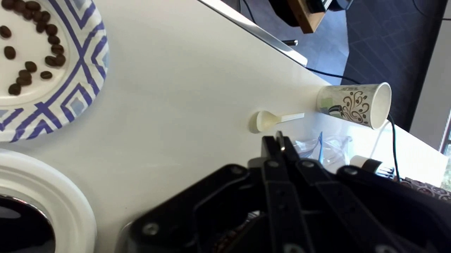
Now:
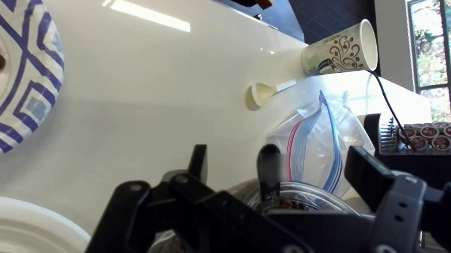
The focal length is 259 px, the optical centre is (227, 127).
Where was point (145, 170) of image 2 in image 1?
[144, 162]
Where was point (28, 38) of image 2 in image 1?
[86, 51]
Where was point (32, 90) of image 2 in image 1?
[78, 91]
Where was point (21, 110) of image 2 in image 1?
[66, 105]
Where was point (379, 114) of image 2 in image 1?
[380, 162]
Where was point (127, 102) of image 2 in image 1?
[146, 105]
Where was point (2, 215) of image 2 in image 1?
[34, 173]
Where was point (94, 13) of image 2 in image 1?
[142, 30]
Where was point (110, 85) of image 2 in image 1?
[137, 90]
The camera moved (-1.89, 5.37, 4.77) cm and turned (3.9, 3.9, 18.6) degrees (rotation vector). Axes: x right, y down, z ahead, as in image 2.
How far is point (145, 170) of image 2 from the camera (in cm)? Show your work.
Match in image 1: (144, 162)
Lens distortion: small
Without the rotation = (144, 162) rotated by (-3.9, -3.9, -18.6) degrees = (142, 210)
Parallax in y = 210 - 170 = 40 px
Pixels from centre = 210 - 127 = 83 px
Depth = (focal length · move down - pixels from centre · move ahead) / parallax = (259 · 5.37 - 83 · 4.77) / 40 = (1390.83 - 395.91) / 40 = 994.92 / 40 = 24.9 cm
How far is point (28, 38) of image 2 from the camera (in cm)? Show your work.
Match in image 1: (86, 51)
Lens distortion: small
Without the rotation = (86, 51) rotated by (-3.9, -3.9, -18.6) degrees = (49, 120)
Parallax in y = 120 - 38 = 82 px
Pixels from centre = 120 - 127 = -7 px
Depth = (focal length · move down - pixels from centre · move ahead) / parallax = (259 · 5.37 - (-7) · 4.77) / 82 = (1390.83 - (-33.39)) / 82 = 1424.22 / 82 = 17.4 cm
